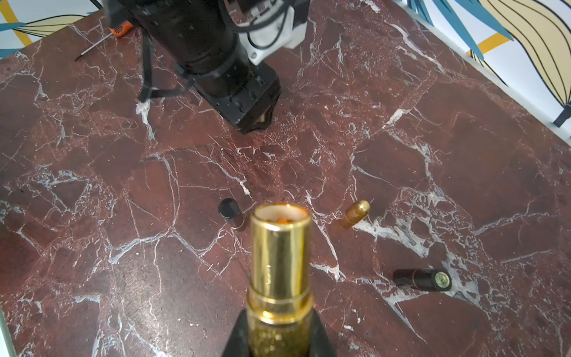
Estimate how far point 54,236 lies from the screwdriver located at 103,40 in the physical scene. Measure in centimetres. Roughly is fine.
Best guess: 31 cm.

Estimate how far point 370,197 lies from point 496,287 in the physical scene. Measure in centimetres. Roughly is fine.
Best guess: 17 cm.

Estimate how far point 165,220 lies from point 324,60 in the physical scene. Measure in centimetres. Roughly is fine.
Best guess: 33 cm.

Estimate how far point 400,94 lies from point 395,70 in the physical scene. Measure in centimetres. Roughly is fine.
Best guess: 4 cm.

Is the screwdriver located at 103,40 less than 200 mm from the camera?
No

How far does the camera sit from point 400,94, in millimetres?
391 mm.

